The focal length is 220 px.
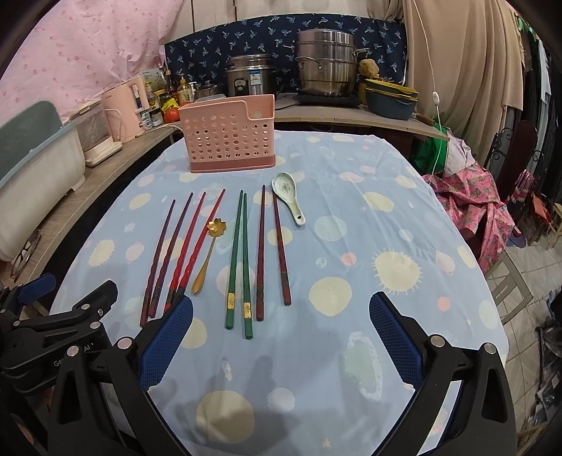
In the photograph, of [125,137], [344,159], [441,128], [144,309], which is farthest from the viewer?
[441,128]

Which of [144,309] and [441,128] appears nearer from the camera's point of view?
[144,309]

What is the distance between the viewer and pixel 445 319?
0.188 m

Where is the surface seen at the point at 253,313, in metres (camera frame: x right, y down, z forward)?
(-0.030, 0.080, 0.215)

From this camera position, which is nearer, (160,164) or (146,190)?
(146,190)

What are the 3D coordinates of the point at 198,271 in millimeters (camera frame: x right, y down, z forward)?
(-104, 45, 254)

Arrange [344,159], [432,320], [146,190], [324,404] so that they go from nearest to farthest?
[324,404] → [432,320] → [146,190] → [344,159]

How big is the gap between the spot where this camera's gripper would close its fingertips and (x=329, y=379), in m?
0.107

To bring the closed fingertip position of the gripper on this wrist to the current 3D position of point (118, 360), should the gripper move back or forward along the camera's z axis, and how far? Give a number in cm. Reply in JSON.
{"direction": "back", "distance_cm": 7.8}

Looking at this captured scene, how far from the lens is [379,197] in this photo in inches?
13.71

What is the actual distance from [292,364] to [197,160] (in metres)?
0.413

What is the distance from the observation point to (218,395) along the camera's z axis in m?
0.151

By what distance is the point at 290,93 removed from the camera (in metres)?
1.126

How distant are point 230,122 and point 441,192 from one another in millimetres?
892

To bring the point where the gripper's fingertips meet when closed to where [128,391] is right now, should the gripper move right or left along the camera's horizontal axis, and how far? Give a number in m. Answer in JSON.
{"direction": "left", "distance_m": 0.048}

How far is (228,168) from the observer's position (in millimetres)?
430

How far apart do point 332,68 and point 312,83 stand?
0.117 m

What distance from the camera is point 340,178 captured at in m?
0.393

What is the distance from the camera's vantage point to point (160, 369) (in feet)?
0.220

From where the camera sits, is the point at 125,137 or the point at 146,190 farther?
the point at 125,137

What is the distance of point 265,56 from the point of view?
76.8 cm

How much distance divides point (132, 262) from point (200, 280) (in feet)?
0.410

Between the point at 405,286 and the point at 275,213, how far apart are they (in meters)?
0.207

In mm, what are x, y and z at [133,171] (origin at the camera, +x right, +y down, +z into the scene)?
(-434, -187, 507)

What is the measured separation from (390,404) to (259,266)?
0.690 ft

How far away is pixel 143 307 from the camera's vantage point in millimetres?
212

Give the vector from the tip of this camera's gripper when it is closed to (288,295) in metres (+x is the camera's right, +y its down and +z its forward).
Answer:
(0.006, 0.027, 0.097)
